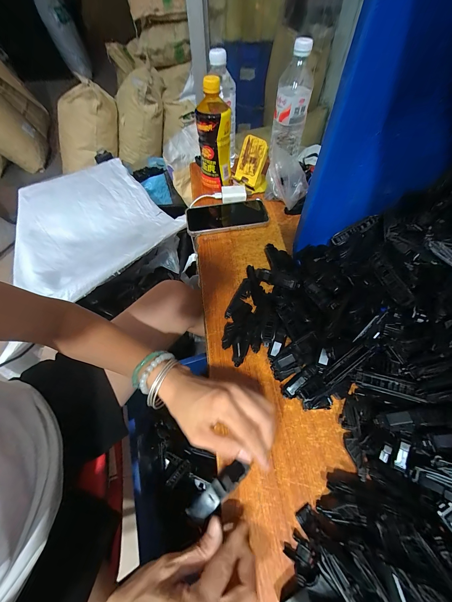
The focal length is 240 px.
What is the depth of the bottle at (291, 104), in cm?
50.4
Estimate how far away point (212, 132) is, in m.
0.463
